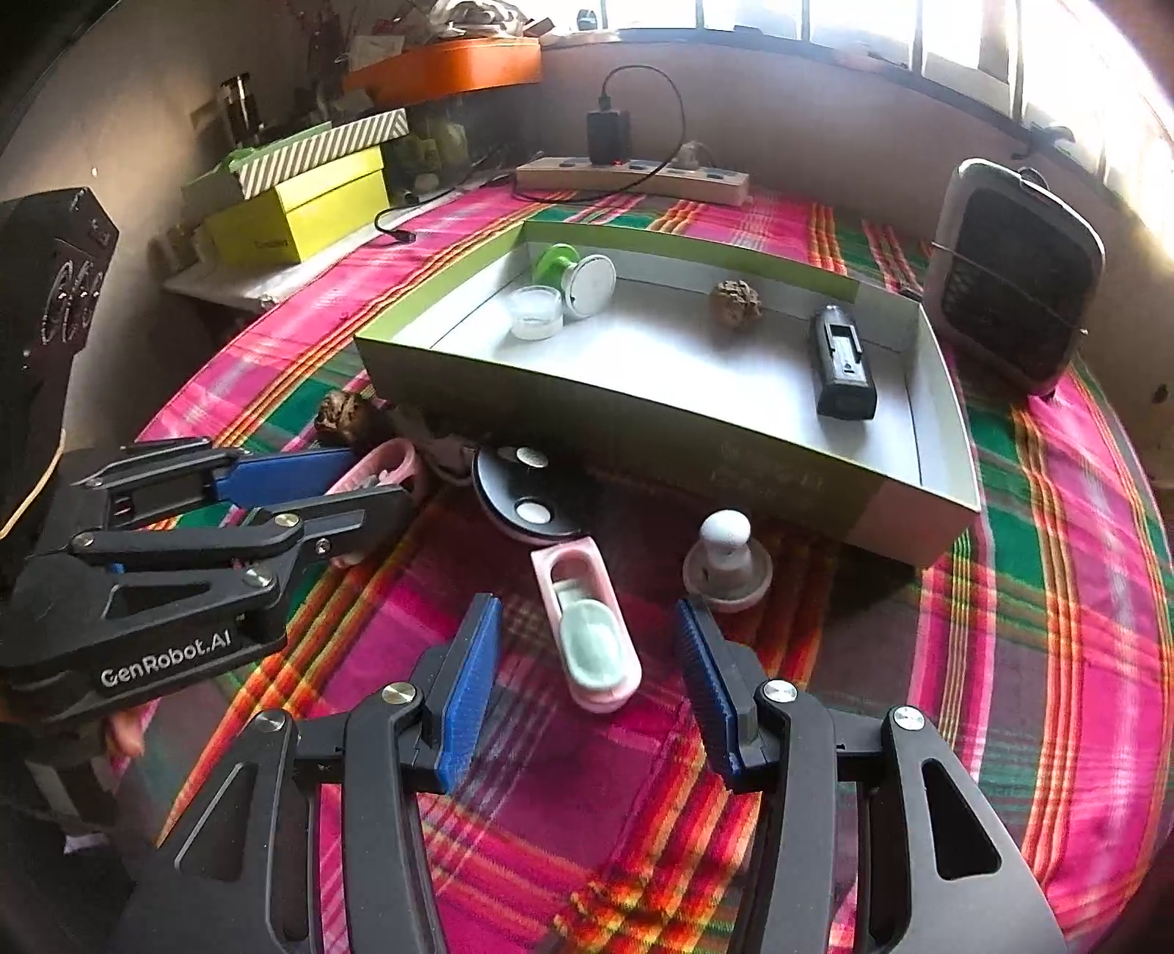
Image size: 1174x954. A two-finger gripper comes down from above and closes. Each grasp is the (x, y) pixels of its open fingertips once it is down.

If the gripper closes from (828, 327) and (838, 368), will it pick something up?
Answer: No

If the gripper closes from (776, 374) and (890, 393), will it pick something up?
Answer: Yes

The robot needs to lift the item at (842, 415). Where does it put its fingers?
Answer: [[788, 362], [875, 381]]

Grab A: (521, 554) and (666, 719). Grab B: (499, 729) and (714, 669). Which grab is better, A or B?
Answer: B

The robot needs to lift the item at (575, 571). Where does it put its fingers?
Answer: [[517, 658], [657, 616]]

